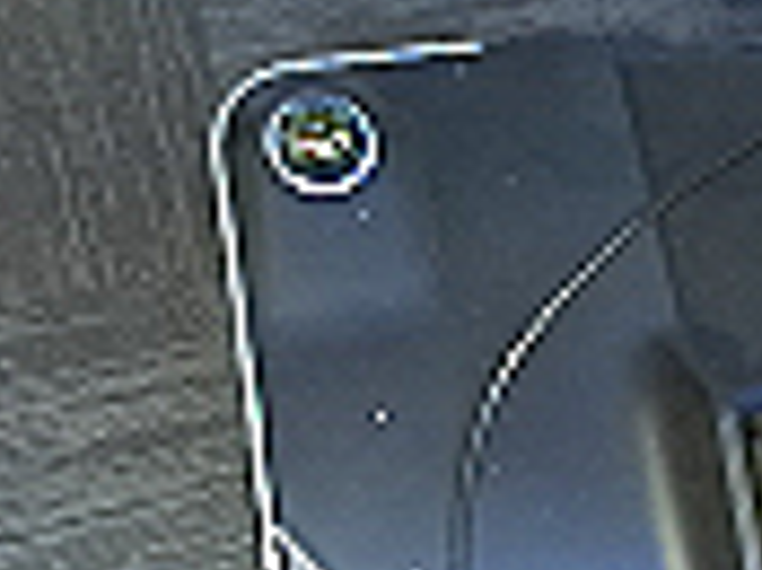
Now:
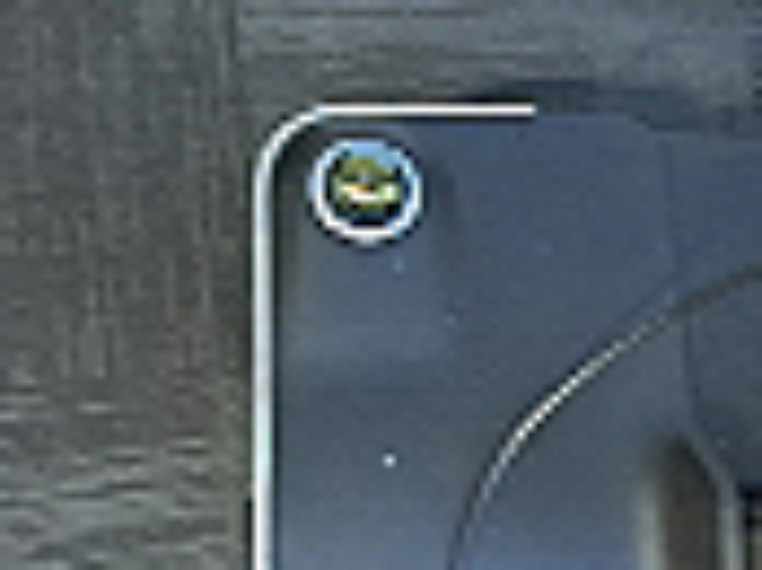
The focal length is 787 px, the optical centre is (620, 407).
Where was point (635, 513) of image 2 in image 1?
[634, 436]
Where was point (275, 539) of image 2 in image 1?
[276, 498]
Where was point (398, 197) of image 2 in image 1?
[354, 148]
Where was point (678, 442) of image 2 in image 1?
[670, 361]
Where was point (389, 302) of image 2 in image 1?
[360, 254]
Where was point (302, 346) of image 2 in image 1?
[277, 307]
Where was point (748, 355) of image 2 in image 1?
[735, 270]
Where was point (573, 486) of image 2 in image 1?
[569, 418]
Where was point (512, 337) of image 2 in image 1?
[489, 276]
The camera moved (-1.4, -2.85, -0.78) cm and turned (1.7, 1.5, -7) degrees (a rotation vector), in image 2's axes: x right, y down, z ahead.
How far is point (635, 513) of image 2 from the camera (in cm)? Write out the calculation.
Same point in image 1: (634, 436)
Lens distortion: small
Without the rotation = (634, 436) rotated by (-1.7, -1.5, 7) degrees = (608, 460)
Shift in y = 460 - 513 = -53 px
Pixels from centre = 460 - 407 = 53 px
Depth = (focal length * move down - pixels from centre * move ahead) / shift = (787 * (-2.85) - 53 * (-0.78)) / (-53) = (-2242.95 - (-41.34)) / (-53) = -2201.61 / (-53) = 41.5 cm
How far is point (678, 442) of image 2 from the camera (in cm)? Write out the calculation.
Same point in image 1: (670, 361)
Lens distortion: small
Without the rotation = (670, 361) rotated by (-1.7, -1.5, 7) degrees = (653, 390)
Shift in y = 390 - 442 = -52 px
Pixels from centre = 390 - 407 = -17 px
Depth = (focal length * move down - pixels from centre * move ahead) / shift = (787 * (-2.85) - (-17) * (-0.78)) / (-52) = (-2242.95 - 13.26) / (-52) = -2256.21 / (-52) = 43.4 cm
